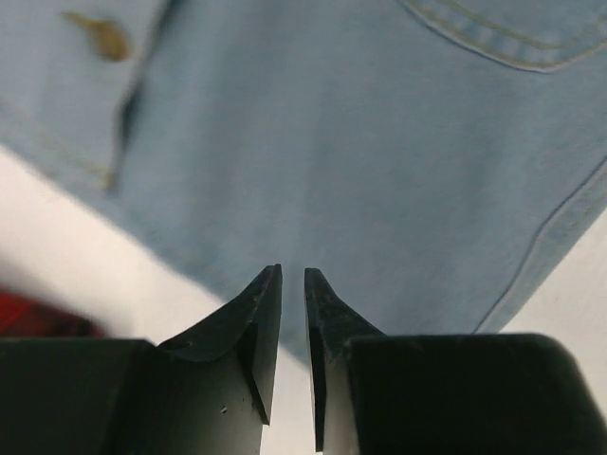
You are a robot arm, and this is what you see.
Which is further off, the surface at (174, 213) or the surface at (374, 111)? Use a full sentence.
Between the surface at (174, 213) and the surface at (374, 111), the object deeper in the scene is the surface at (174, 213).
Can you tell how far the surface at (203, 193) is from the camera? Use a full sentence.
The range from the camera to the surface at (203, 193) is 197 mm.
farther from camera: the surface at (430, 373) than the surface at (31, 167)?
no
